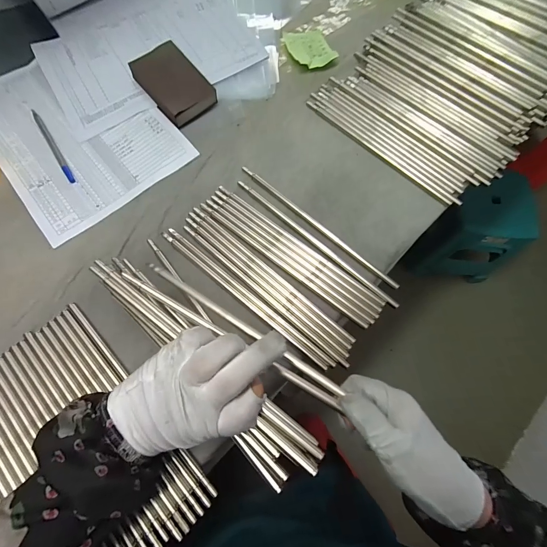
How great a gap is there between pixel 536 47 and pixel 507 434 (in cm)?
138.4

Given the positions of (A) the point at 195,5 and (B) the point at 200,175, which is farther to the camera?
(A) the point at 195,5

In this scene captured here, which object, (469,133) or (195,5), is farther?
(195,5)

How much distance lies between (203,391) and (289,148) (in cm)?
32.3

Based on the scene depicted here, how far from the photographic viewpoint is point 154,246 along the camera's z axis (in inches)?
13.52

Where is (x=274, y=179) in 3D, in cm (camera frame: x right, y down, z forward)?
(0.1, -11.9, 37.7)

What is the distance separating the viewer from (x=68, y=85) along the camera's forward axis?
425 mm

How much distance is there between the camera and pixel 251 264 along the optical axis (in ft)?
1.096

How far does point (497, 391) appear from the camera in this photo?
4.132 feet

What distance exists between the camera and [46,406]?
282 mm

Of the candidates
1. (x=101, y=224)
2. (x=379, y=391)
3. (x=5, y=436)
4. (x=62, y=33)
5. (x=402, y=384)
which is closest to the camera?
(x=379, y=391)

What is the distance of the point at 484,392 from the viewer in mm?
1298

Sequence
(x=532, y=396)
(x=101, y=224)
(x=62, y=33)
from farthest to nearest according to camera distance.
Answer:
1. (x=532, y=396)
2. (x=62, y=33)
3. (x=101, y=224)

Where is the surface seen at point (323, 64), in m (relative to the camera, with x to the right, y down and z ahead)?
(0.074, -0.314, 0.448)

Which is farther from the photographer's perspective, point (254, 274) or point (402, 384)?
point (402, 384)

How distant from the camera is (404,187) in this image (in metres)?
0.370

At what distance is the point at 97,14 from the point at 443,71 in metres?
0.550

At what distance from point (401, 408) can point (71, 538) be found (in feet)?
0.777

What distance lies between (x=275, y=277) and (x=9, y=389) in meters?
0.280

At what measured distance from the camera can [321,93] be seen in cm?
43.2

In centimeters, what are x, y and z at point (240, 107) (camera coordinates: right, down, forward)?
(-4.6, -23.3, 41.9)

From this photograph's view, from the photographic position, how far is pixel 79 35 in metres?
0.463

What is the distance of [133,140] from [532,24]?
591 millimetres
